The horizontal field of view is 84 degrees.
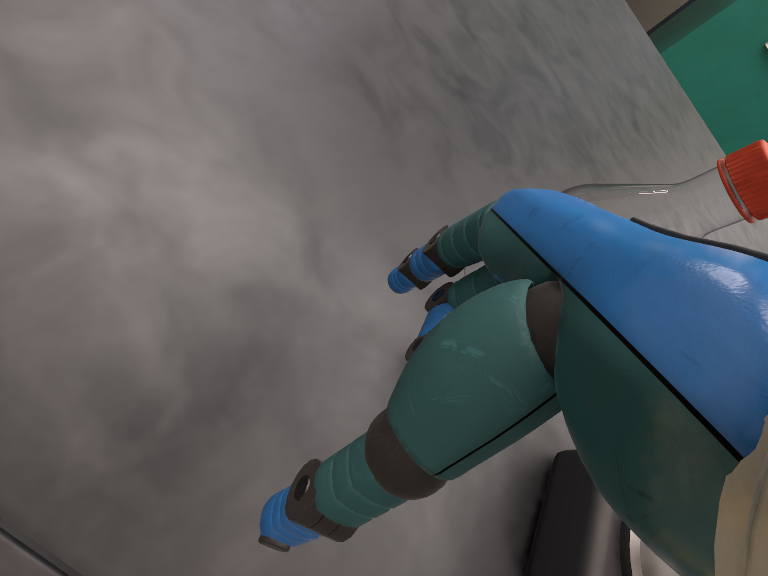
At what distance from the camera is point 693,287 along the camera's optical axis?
0.200 feet

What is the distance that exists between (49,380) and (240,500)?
90mm

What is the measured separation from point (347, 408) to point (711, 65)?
11.301 feet

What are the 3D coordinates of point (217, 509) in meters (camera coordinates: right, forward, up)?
(-0.070, 0.180, -0.093)

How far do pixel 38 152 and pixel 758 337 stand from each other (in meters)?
0.245

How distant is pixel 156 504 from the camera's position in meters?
0.168

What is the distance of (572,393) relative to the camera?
0.071 meters

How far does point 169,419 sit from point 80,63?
177 millimetres

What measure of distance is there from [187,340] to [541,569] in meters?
0.239

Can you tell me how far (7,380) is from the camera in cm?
15.5

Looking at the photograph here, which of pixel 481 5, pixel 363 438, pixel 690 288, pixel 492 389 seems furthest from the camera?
pixel 481 5

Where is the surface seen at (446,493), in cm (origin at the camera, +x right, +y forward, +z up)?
(3.7, 25.1, -12.1)

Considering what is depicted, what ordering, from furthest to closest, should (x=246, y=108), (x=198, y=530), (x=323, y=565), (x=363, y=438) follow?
(x=246, y=108) > (x=323, y=565) > (x=198, y=530) > (x=363, y=438)

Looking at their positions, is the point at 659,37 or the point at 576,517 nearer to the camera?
the point at 576,517

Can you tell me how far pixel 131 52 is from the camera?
0.227 m

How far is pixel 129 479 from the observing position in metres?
0.166

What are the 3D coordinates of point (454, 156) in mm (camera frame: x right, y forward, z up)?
(62, 374, 115)

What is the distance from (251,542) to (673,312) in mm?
189

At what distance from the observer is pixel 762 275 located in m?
0.059

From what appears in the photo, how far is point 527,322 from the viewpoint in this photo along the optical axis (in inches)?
3.26

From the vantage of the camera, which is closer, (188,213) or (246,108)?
(188,213)

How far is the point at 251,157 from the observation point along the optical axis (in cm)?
24.9

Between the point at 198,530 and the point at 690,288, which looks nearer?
the point at 690,288
